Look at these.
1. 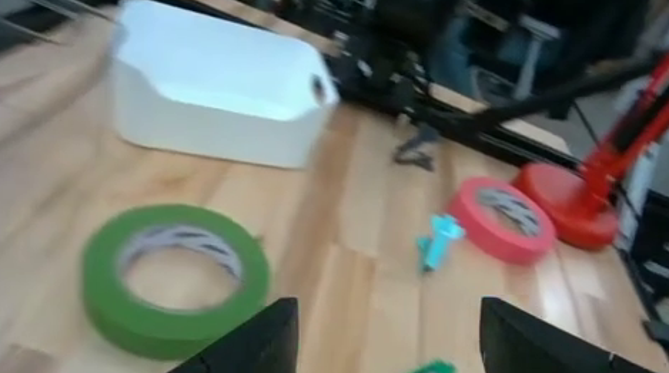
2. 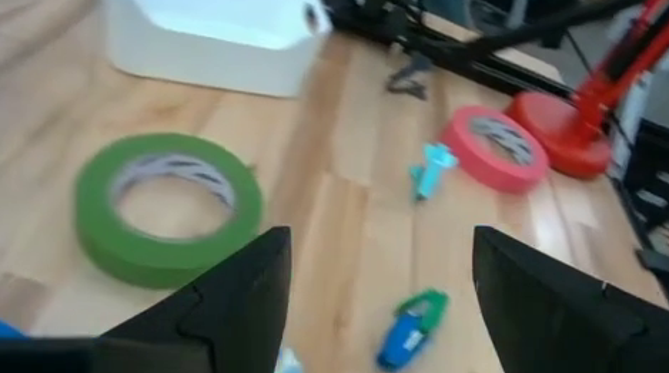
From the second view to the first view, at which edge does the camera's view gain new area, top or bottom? top
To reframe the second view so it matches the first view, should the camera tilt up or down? up
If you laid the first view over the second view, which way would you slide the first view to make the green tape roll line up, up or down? up
